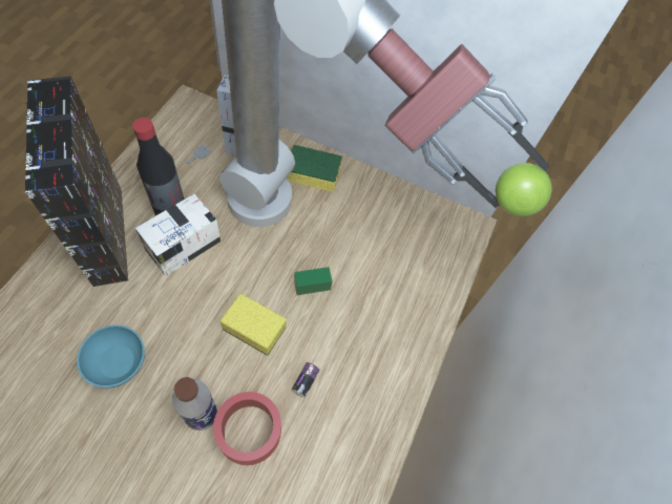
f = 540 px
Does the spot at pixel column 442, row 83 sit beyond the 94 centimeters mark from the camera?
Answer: No
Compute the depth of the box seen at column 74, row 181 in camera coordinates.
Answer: Roughly 70.0 centimeters
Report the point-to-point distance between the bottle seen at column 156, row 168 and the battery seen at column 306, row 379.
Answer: Roughly 41.7 centimeters
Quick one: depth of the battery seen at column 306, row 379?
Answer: Roughly 86.4 centimeters
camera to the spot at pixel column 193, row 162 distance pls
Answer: Roughly 107.9 centimeters
